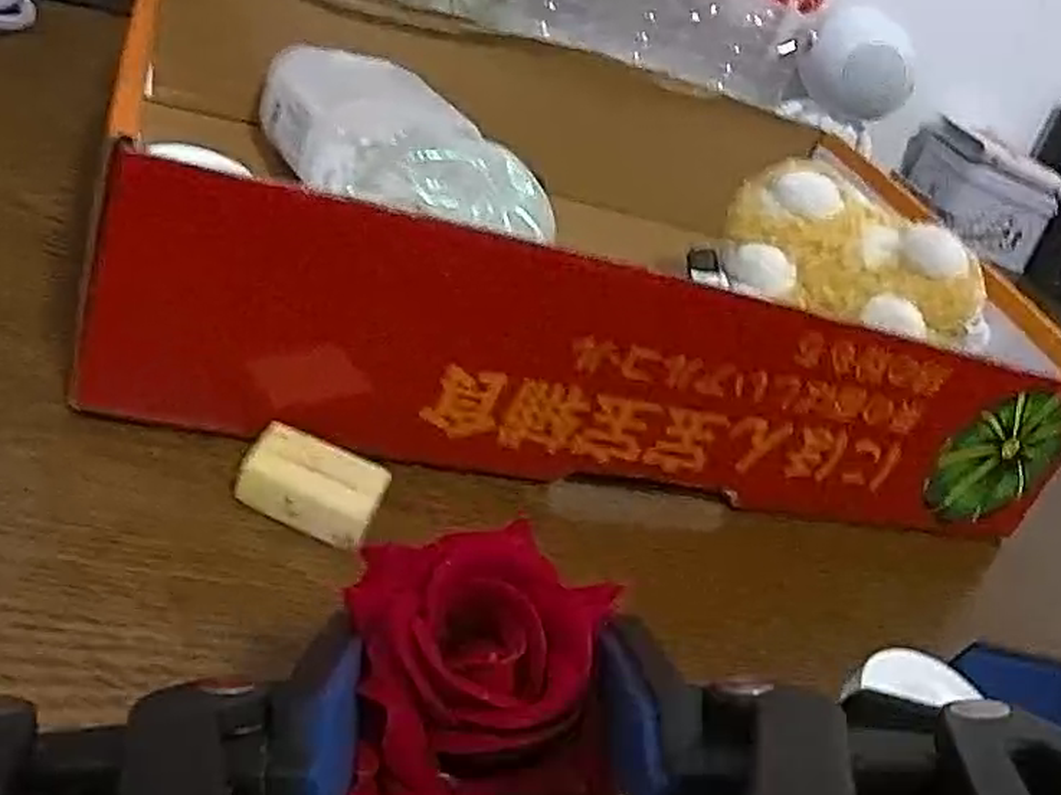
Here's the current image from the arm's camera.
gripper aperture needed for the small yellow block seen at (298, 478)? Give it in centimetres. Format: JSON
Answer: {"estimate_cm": 2.1}
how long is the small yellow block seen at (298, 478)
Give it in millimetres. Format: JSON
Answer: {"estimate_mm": 31}
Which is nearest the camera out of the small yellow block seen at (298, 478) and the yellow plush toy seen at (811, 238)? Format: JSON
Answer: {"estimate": "small yellow block"}
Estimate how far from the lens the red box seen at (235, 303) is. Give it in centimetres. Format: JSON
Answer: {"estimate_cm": 23.4}
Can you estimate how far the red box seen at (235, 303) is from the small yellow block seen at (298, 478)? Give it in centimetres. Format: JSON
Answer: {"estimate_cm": 4.2}
